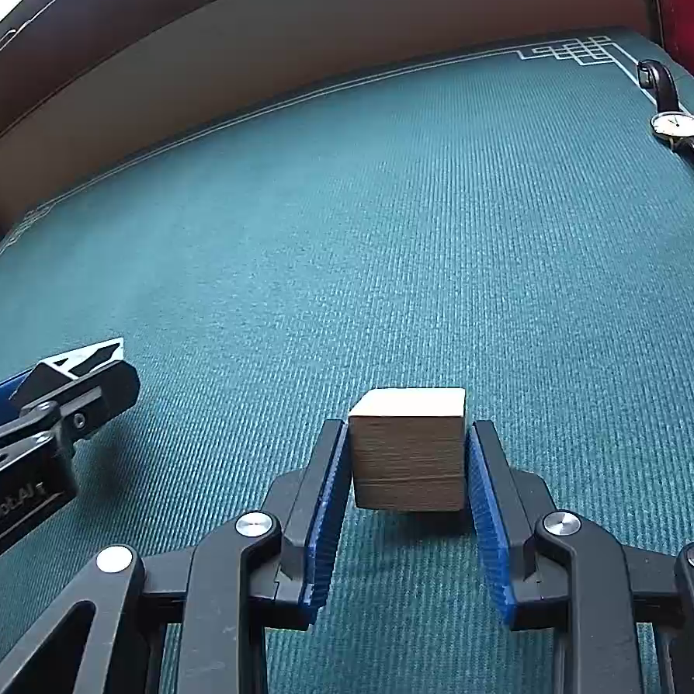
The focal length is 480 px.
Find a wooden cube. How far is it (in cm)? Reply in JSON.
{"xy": [407, 434], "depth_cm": 11.3}
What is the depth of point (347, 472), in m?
0.110
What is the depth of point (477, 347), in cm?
16.2
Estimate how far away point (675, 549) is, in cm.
9.8
